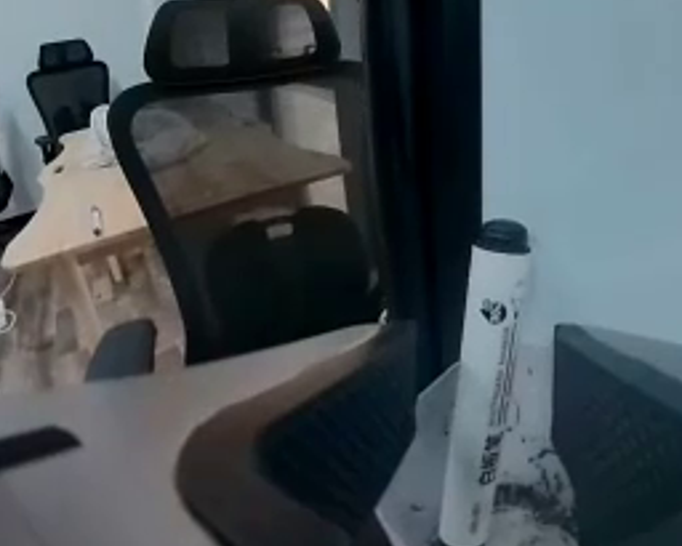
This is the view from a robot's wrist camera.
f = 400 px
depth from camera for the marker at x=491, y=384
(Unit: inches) It's roughly 4.3 inches from the lens.
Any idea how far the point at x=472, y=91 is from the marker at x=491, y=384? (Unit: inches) 3.2 inches
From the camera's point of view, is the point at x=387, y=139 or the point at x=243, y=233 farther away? The point at x=243, y=233 sits farther back.
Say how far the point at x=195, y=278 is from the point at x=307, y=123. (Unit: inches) Around 14.4 inches.
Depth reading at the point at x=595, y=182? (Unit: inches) Around 3.3 inches.
